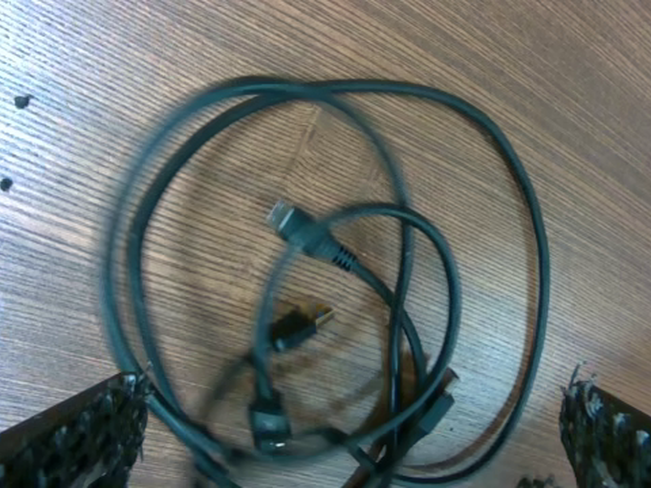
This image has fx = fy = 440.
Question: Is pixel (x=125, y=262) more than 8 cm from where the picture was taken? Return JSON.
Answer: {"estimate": true}

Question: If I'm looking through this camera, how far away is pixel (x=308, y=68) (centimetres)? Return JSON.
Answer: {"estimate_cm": 19.3}

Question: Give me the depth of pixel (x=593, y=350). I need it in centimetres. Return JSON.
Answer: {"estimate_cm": 26.2}

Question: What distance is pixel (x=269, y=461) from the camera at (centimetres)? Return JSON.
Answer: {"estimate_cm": 20.9}

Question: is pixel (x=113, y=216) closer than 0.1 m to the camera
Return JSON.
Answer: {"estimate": false}

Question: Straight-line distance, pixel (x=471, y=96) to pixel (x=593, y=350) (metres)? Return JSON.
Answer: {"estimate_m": 0.176}

